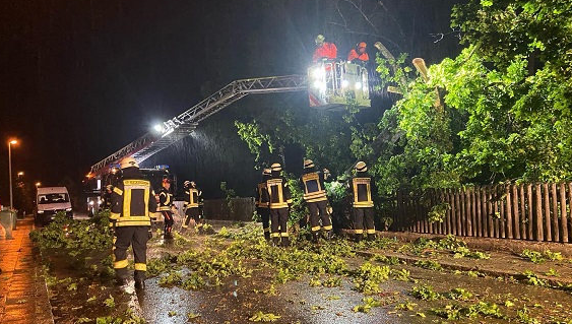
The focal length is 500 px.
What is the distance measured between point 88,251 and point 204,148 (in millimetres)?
20102

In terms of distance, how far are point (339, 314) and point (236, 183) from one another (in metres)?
25.4

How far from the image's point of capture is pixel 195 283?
6813 millimetres

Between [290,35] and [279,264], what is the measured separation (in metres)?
14.1

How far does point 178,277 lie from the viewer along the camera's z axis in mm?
7337

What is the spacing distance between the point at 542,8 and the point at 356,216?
5.35m

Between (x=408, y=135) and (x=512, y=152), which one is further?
(x=408, y=135)

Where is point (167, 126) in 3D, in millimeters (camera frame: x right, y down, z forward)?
(-6573, -1965, 27361)

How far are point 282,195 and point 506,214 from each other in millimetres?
4522

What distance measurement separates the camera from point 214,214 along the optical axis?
23.6m

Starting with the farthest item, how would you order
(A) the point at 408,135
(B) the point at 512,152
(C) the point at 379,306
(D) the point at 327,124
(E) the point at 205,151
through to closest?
(E) the point at 205,151 → (D) the point at 327,124 → (A) the point at 408,135 → (B) the point at 512,152 → (C) the point at 379,306

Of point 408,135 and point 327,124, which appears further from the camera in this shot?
point 327,124

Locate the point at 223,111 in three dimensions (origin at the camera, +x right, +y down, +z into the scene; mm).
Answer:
(-3308, -2665, 26006)

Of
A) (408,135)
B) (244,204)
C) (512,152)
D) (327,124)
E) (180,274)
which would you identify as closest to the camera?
(180,274)

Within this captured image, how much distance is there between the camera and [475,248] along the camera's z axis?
945 centimetres

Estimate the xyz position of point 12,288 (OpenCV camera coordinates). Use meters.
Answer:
(-3.76, 1.75, 6.77)

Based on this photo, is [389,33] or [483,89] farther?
[389,33]

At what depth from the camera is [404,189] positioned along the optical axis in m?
11.7

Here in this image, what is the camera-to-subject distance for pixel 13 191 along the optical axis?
154 ft

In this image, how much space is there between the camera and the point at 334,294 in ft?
20.3

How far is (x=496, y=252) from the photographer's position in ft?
29.5

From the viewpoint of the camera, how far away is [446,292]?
6160mm

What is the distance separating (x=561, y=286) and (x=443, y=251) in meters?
3.16
